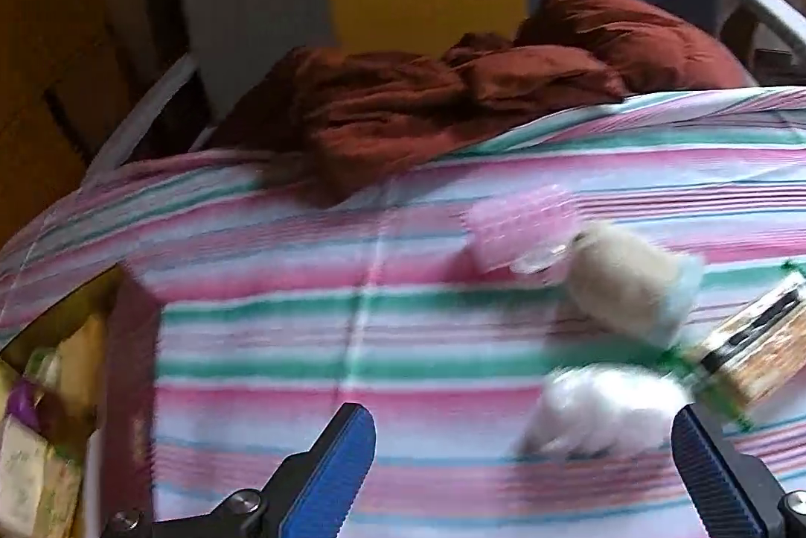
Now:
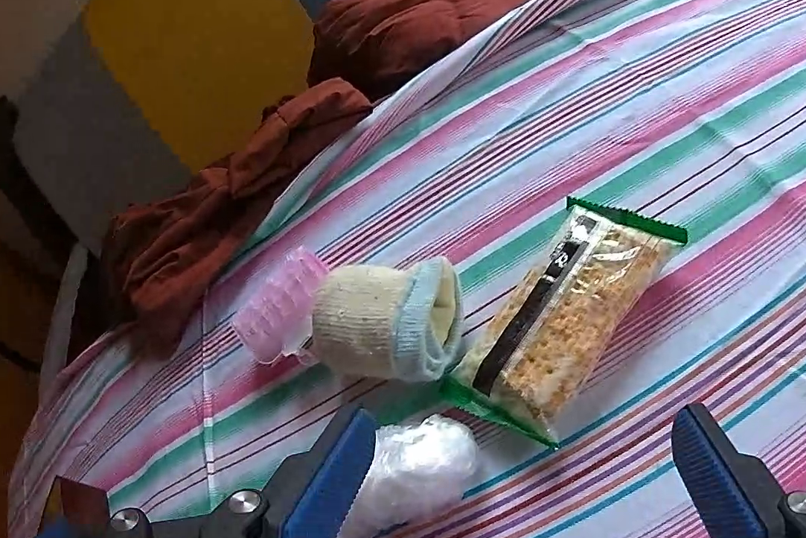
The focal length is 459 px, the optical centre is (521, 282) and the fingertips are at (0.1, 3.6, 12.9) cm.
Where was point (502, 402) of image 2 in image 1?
[720, 384]
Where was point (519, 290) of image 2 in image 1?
[749, 309]
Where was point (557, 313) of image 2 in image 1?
[775, 338]
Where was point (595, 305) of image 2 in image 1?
[799, 345]
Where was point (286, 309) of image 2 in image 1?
[530, 228]
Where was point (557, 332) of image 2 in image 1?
[771, 351]
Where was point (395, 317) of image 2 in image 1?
[668, 286]
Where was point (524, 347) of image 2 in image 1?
[748, 352]
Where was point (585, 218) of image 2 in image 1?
[804, 282]
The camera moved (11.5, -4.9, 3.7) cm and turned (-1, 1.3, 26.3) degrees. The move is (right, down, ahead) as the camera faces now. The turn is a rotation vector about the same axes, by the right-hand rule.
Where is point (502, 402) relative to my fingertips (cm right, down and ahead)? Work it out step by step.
Match in image 1: (720, 384)
Lens distortion: too large to triangulate
Depth by eye ≈ 17.9 cm
Right of the camera = (x - centre x) × depth / focal length = (502 - 521) × 17.9 / 459 = -0.7 cm
Down from the camera = (y - centre y) × depth / focal length = (402 - 282) × 17.9 / 459 = 4.7 cm
From the fingertips = (right, down, depth) - fingertips = (-0.7, 4.7, 17.9) - (0.1, 3.6, 12.9) = (-0.8, 1.1, 5.0) cm
Would closing now pinch that exact spot? no
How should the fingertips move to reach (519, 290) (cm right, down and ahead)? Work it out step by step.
Match in image 1: (749, 309)
Lens distortion: too large to triangulate
Depth by eye ≈ 19.8 cm
Right of the camera = (x - centre x) × depth / focal length = (519 - 521) × 19.8 / 459 = -0.1 cm
Down from the camera = (y - centre y) × depth / focal length = (290 - 282) × 19.8 / 459 = 0.3 cm
From the fingertips = (right, down, depth) - fingertips = (-0.1, 0.3, 19.8) - (0.1, 3.6, 12.9) = (-0.2, -3.3, 6.9) cm
Would closing now pinch that exact spot? no
